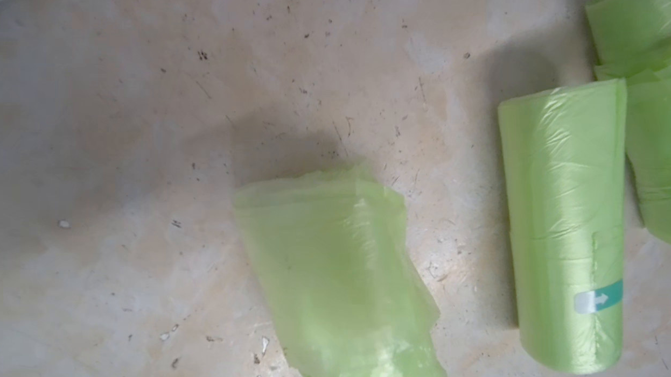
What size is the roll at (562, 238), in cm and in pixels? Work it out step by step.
Physical size ≈ 12.4 cm
Edge pixels: (562, 87), (562, 371)
Apparent size = 371 − 87 = 284 px
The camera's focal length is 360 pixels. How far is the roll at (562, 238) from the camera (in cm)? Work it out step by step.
Distance = focal length × physical size / apparent size = 360 × 12.4 / 284 = 15.7 cm
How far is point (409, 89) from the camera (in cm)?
17.6
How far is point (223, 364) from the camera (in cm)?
18.1
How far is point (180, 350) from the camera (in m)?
0.18
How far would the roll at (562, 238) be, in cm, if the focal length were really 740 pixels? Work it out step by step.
Distance = focal length × physical size / apparent size = 740 × 12.4 / 284 = 32.3 cm
